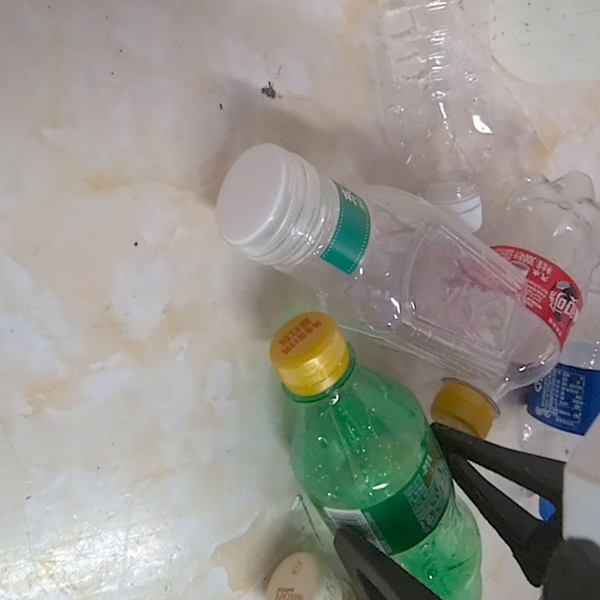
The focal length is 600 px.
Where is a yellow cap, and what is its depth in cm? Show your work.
Position in the image: (307, 347)
Edges: (276, 371), (343, 336)
Apparent size = √((343 - 276)² + (371 - 336)²) = 76 px
Real size ≈ 3.0 cm
Distance from the camera = focal length · real size / apparent size = 600 · 3.0 / 76 = 23.7 cm
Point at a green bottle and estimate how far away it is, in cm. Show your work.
Position in the image: (372, 474)
Edges: (311, 499), (435, 440)
Apparent size = √((435 - 311)² + (499 - 440)²) = 137 px
Real size ≈ 5.8 cm
Distance from the camera = focal length · real size / apparent size = 600 · 5.8 / 137 = 25.4 cm
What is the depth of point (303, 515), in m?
0.290
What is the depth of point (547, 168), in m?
0.422
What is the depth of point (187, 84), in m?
0.236
